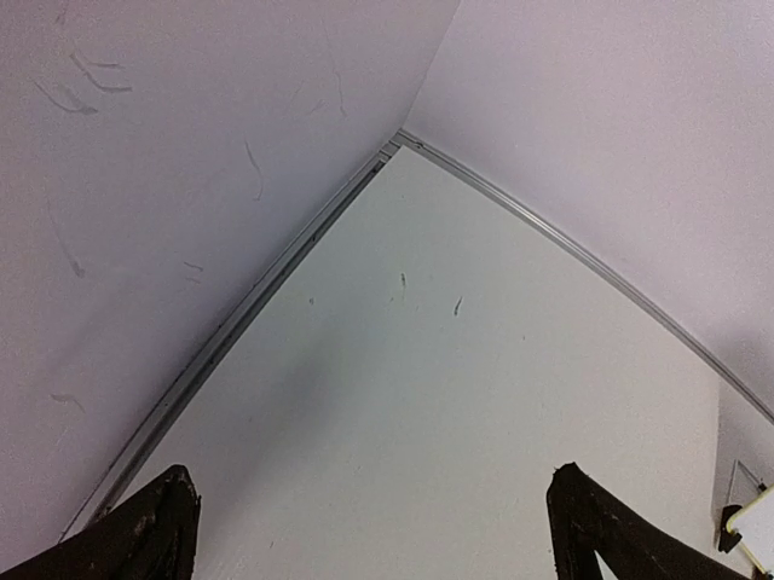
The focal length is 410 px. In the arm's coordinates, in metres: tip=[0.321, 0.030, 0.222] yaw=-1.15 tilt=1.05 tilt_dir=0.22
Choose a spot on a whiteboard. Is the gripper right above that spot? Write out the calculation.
Whiteboard: pixel (385, 425)
Spot straight below the gripper: (279, 506)
Gap right in the picture ≈ 0.082 m
Gap up in the picture ≈ 0.072 m
Picture right, in the arm's axes = (cos(yaw), sin(yaw)) = (cos(-1.15), sin(-1.15)) = (0.408, -0.913)
Picture up, in the arm's axes = (-sin(yaw), cos(yaw)) = (0.913, 0.408)
Move = gap right × picture right + gap up × picture up = 0.082 × (0.408, -0.913) + 0.072 × (0.913, 0.408) = (0.099, -0.045) m
Target = tip + move = (0.321, 0.030) + (0.099, -0.045) = (0.420, -0.015) m
Distance to move = √(0.099² + (-0.045)²) = 0.109 m
Lined up (within 0.02 m)? 0.109 ≥ 0.02, so no
